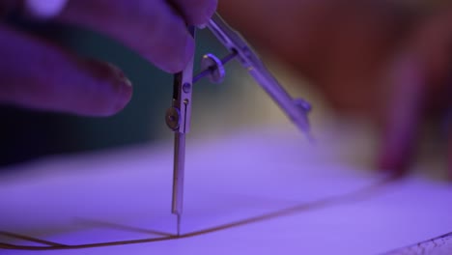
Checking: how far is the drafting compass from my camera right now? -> Somewhere near 23.9 cm.
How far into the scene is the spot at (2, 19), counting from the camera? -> Depth: 18.6 cm.
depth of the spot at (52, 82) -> Around 19.0 cm.
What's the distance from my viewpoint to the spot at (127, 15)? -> 19.0 cm.
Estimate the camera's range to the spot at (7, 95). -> Roughly 18.8 cm.
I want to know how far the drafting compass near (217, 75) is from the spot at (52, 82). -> Somewhere around 6.5 cm.
